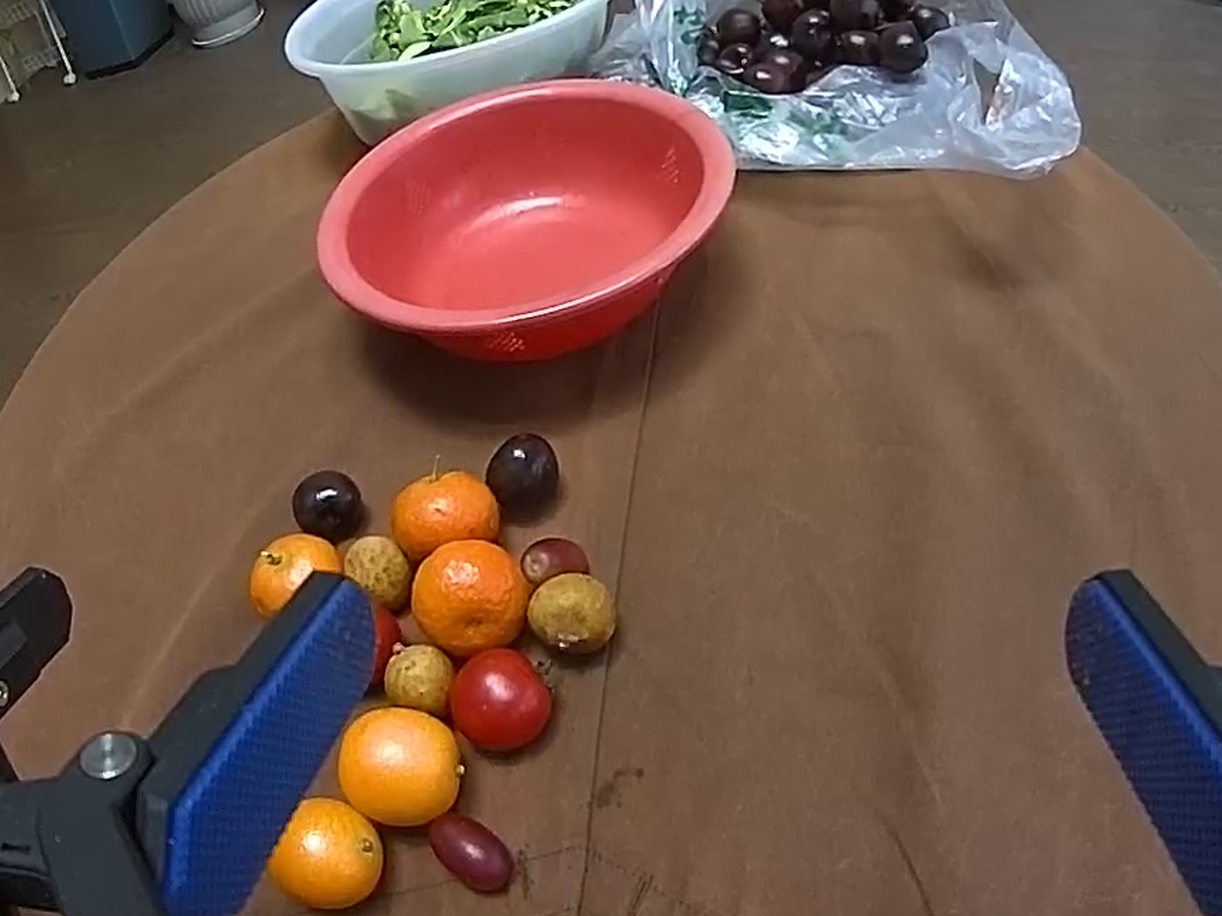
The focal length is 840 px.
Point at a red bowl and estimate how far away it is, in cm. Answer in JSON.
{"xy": [521, 224], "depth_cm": 43.8}
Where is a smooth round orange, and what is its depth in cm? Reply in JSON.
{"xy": [398, 764], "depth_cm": 21.0}
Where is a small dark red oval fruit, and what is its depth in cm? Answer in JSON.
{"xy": [475, 857], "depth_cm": 20.4}
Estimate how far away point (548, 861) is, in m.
0.215
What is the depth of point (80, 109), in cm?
187.3
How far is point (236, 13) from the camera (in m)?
2.001
